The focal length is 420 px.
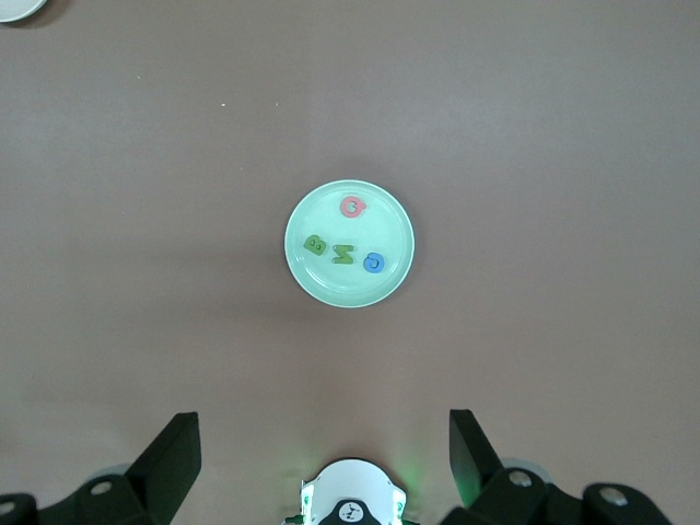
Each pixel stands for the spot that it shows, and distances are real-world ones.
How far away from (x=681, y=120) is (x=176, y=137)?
2.467 feet

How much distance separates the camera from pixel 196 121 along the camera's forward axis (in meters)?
0.644

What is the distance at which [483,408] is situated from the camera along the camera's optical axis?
2.360 ft

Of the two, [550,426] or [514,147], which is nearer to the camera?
[514,147]

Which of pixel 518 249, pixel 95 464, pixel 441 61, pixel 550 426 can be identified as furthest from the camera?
pixel 95 464

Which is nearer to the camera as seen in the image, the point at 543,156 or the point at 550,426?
the point at 543,156

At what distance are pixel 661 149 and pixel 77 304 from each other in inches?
37.83

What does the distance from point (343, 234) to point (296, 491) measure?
0.483 metres

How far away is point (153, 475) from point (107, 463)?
0.833 meters

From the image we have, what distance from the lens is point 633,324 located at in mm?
676

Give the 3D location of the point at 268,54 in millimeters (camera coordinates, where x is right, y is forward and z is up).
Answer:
(-123, 619, 309)

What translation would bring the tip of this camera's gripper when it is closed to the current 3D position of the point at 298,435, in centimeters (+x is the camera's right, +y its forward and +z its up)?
(-8.5, 58.2, -24.4)

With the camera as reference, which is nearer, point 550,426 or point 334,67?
point 334,67

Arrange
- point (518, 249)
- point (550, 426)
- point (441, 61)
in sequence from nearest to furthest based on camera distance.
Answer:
point (441, 61) → point (518, 249) → point (550, 426)

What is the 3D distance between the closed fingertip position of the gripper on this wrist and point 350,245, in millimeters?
512

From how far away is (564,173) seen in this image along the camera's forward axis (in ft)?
2.078

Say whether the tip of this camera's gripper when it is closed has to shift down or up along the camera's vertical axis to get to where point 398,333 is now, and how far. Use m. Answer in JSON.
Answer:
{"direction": "down", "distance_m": 0.054}

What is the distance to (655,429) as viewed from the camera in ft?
2.337

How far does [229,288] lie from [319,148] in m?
0.270

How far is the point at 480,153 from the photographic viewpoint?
634 mm

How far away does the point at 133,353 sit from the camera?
72.9 centimetres

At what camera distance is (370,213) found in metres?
0.657

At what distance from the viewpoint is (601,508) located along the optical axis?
3.61 inches

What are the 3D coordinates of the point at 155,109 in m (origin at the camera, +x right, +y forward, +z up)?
(-0.301, 0.643, 0.236)

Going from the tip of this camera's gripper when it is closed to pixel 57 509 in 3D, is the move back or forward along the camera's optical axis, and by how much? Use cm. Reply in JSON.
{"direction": "back", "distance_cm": 6.0}

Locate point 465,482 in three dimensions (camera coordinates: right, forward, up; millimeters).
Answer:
(35, 128, -67)

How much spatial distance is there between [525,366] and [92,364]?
0.745 m
